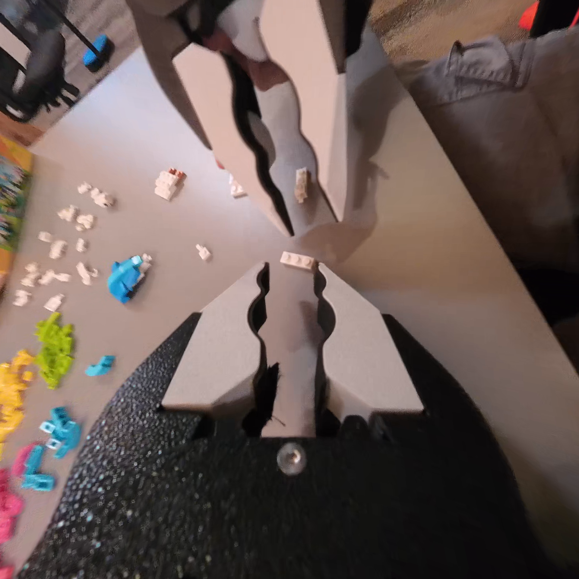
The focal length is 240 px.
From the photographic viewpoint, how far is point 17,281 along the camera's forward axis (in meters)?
0.341

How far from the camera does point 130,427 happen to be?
0.058 m

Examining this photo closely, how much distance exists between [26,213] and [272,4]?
0.518 m

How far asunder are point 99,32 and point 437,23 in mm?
3759

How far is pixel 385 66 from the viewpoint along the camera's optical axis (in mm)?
179

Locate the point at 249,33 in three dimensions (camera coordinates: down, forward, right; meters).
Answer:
(-0.127, 0.121, -0.020)

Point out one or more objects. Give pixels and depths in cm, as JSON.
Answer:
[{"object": "blue assembly", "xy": [125, 279], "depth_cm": 22.2}, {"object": "grey table", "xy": [407, 282], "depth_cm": 13.7}, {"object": "white three-stud plate", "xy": [297, 260], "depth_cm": 16.3}]

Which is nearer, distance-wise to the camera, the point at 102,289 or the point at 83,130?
the point at 102,289

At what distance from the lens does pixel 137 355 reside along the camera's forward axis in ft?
0.681

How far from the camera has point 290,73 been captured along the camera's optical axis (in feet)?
0.348

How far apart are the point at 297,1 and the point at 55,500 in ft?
1.194

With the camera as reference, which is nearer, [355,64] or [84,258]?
[355,64]

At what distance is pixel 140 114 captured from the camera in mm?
321

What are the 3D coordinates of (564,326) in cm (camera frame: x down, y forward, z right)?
(3.8, 25.1, 28.3)

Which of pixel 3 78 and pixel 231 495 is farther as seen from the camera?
pixel 3 78

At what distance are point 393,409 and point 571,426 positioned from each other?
3.81 inches

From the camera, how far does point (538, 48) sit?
0.708 ft

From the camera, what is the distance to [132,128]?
32.0cm
